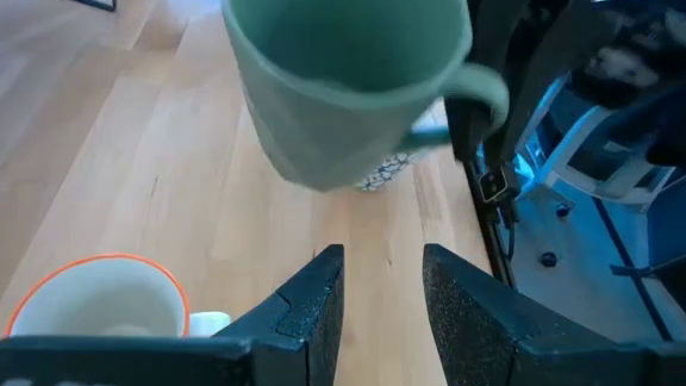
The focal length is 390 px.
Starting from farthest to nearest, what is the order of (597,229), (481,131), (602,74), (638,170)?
(597,229) → (638,170) → (602,74) → (481,131)

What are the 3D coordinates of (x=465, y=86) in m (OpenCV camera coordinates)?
(0.047, -0.041, 0.146)

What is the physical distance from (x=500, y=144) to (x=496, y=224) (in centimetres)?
38.5

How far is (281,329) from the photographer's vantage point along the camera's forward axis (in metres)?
0.060

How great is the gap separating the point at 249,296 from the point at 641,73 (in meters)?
0.325

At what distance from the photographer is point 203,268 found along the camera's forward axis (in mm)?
351

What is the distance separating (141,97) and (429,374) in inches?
16.86

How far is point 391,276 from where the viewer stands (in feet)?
1.377

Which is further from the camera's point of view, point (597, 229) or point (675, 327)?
point (597, 229)

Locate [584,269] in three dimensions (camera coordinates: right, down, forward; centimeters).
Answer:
(115.4, 36.8, 182.1)

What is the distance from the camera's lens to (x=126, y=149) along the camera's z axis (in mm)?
393

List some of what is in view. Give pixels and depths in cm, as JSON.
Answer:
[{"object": "orange-rimmed mug", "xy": [93, 300], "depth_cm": 24.6}]

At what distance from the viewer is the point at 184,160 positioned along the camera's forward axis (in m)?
0.410

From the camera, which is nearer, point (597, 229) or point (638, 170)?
point (638, 170)

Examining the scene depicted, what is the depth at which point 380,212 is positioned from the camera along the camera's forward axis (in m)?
0.467

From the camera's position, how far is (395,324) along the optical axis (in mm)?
388

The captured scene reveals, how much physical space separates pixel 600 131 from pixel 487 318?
150.7 centimetres

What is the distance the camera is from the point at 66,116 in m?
0.389
